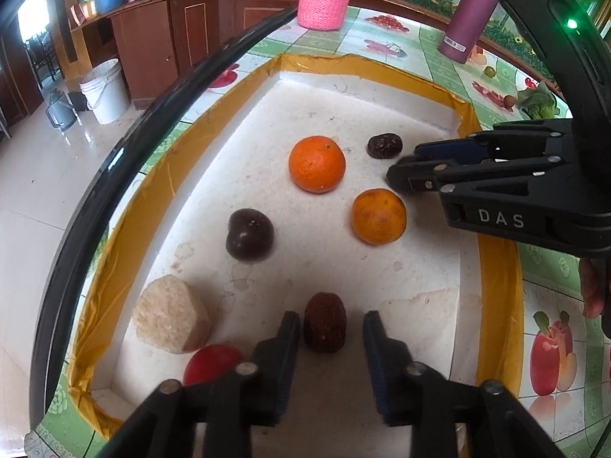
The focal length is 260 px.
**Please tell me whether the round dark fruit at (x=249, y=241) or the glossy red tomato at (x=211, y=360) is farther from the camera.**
The round dark fruit.

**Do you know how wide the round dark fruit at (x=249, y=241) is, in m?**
0.023 m.

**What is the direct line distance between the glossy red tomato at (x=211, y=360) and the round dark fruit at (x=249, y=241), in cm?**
5.8 cm.

